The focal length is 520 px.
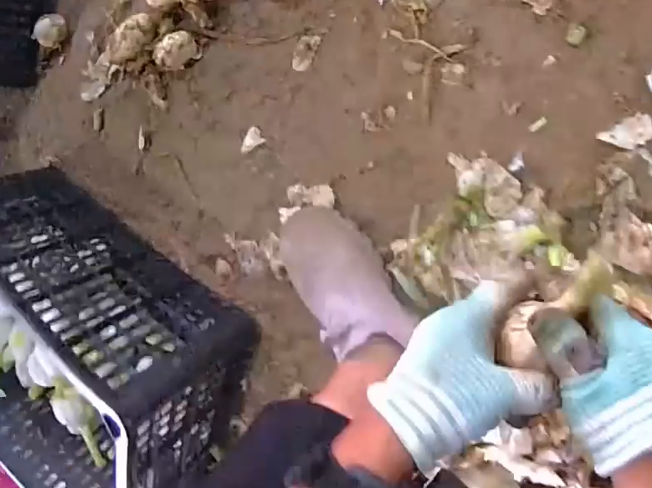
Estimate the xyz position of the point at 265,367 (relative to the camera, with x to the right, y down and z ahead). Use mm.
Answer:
(-75, 139, 594)

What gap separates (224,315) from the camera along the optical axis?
1.872 feet

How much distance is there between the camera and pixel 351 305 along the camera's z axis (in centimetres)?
47.0

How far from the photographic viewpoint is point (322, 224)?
1.652ft

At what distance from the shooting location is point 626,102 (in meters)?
0.400

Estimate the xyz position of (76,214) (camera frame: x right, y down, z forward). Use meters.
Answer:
(-0.342, -0.047, 0.635)

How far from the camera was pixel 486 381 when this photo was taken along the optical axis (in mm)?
242

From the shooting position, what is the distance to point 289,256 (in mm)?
516

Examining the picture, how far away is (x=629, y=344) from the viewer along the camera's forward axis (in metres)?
0.229

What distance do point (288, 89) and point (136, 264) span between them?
270 millimetres

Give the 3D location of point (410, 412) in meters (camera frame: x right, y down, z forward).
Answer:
(0.038, 0.081, 0.238)

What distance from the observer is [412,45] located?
0.468 metres

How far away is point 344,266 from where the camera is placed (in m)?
0.480
